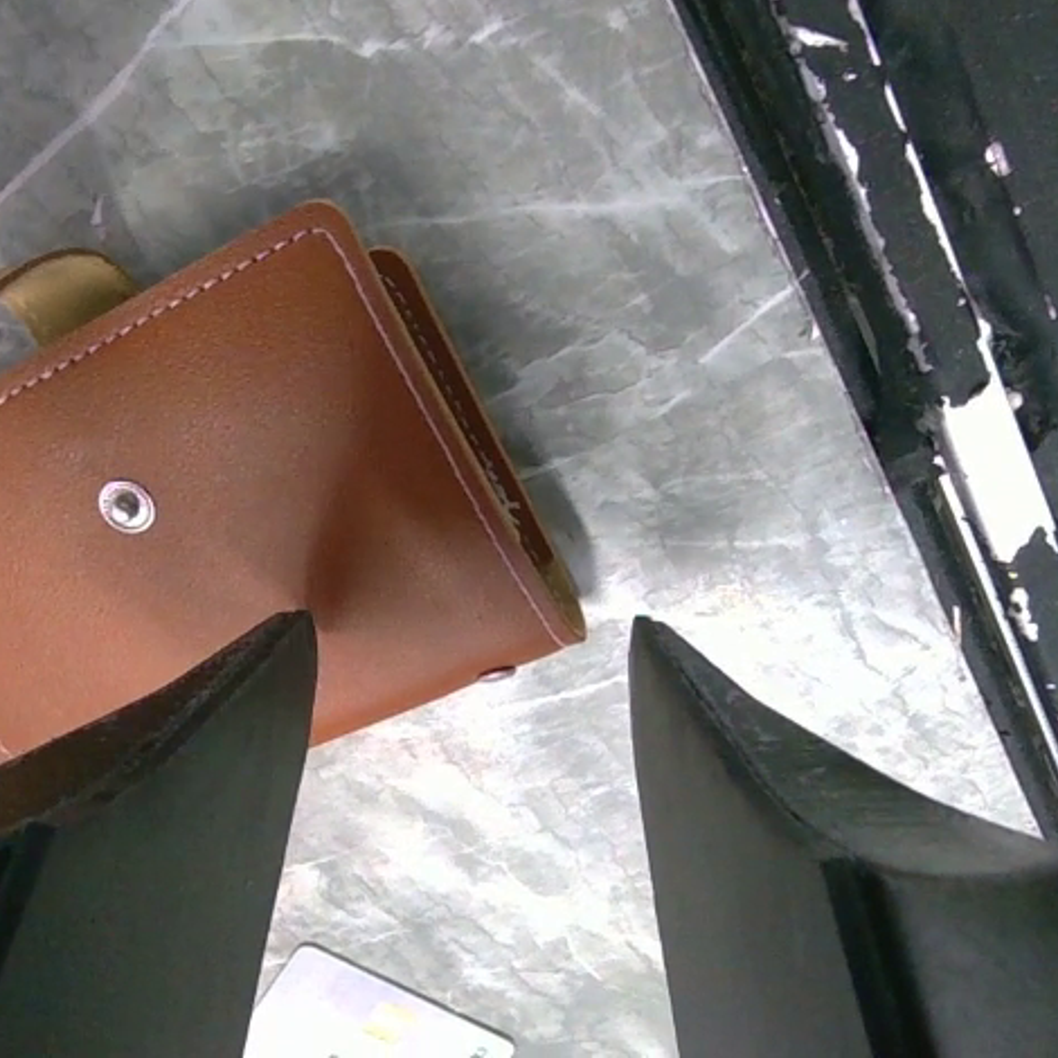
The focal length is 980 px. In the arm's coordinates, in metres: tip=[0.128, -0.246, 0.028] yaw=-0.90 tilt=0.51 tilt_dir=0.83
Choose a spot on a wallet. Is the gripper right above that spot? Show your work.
Wallet: pixel (228, 467)
Spot straight below the gripper: (468, 637)
Gap right in the picture ≈ -0.036 m
Gap up in the picture ≈ 0.026 m
Picture right, in the arm's axes = (cos(yaw), sin(yaw)) = (cos(-0.90), sin(-0.90)) = (0.622, -0.783)
Picture up, in the arm's axes = (-sin(yaw), cos(yaw)) = (0.783, 0.622)
Move = gap right × picture right + gap up × picture up = -0.036 × (0.622, -0.783) + 0.026 × (0.783, 0.622) = (-0.002, 0.044) m
Target = tip + move = (0.128, -0.246) + (-0.002, 0.044) = (0.126, -0.202) m
Length of the move = √((-0.002)² + 0.044²) = 0.044 m
Lined up (within 0.02 m)? 0.044 ≥ 0.02, so no
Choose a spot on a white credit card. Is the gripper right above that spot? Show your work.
White credit card: pixel (334, 1011)
Spot straight below the gripper: (468, 637)
Gap right in the picture ≈ -0.034 m
Gap up in the picture ≈ -0.109 m
Picture right, in the arm's axes = (cos(yaw), sin(yaw)) = (cos(-0.90), sin(-0.90)) = (0.622, -0.783)
Picture up, in the arm's axes = (-sin(yaw), cos(yaw)) = (0.783, 0.622)
Move = gap right × picture right + gap up × picture up = -0.034 × (0.622, -0.783) + (-0.109) × (0.783, 0.622) = (-0.106, -0.041) m
Target = tip + move = (0.128, -0.246) + (-0.106, -0.041) = (0.022, -0.287) m
Length of the move = √((-0.106)² + (-0.041)²) = 0.114 m
Lined up (within 0.02 m)? 0.114 ≥ 0.02, so no
